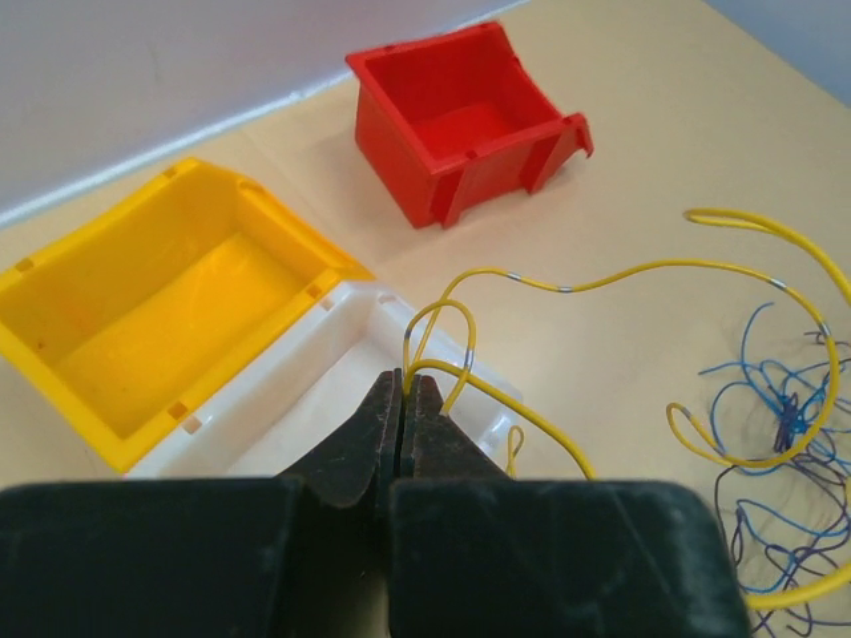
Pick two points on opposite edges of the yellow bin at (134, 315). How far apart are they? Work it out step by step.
Real size: about 17.2 cm
Opposite edges: (41, 390), (278, 203)
Size in the image = sqrt((278 - 41)^2 + (390 - 203)^2) = 302 px
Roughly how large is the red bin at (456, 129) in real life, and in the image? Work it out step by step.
Real size: about 16.0 cm
Opposite edges: (365, 154), (535, 85)
Size in the image = sqrt((535 - 365)^2 + (154 - 85)^2) = 183 px
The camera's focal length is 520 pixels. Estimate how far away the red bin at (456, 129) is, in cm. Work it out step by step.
Depth = focal length * real size / size in the image = 520 * 16.0 / 183 = 45.5 cm
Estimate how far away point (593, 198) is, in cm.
45.8
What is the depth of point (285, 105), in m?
0.440
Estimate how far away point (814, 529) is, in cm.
35.7
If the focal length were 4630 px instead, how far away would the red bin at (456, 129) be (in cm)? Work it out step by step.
Depth = focal length * real size / size in the image = 4630 * 16.0 / 183 = 404.8 cm
